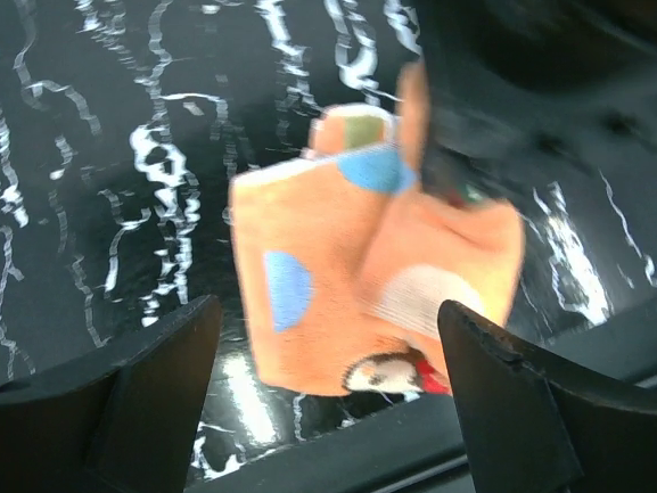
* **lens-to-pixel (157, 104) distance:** 26.8 cm.
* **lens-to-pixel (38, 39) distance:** 28.2 cm.
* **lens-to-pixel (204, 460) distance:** 23.3 cm.
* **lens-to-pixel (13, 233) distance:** 26.3 cm.
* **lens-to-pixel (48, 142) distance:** 27.1 cm.
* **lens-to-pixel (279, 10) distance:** 27.0 cm.
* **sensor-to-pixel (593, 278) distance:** 22.9 cm.
